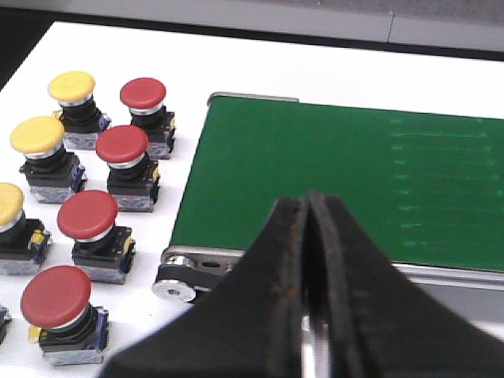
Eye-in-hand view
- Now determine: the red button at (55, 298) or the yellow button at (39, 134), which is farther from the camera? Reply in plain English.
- The yellow button is further.
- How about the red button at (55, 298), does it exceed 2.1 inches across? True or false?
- False.
